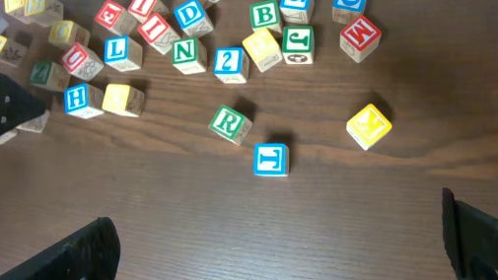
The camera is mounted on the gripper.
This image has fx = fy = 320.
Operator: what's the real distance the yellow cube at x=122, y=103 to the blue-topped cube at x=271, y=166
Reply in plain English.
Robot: roughly 18.3 cm
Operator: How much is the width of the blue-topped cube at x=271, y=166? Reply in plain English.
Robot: About 3.2 cm, judging by the image.
